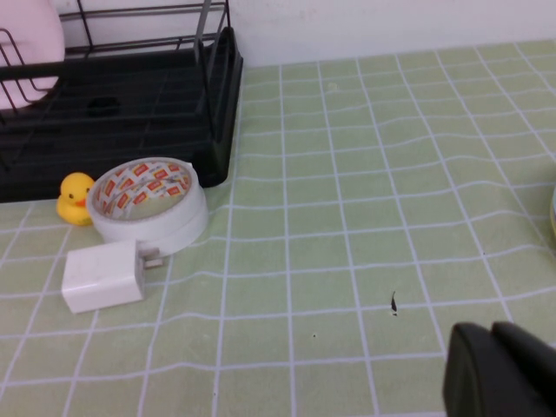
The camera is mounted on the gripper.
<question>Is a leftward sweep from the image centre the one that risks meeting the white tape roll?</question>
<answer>Yes</answer>
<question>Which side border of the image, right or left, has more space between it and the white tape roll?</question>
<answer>Right</answer>
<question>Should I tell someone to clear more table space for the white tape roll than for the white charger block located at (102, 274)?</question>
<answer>Yes</answer>
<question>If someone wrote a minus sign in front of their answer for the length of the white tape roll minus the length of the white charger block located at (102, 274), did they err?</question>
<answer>Yes</answer>
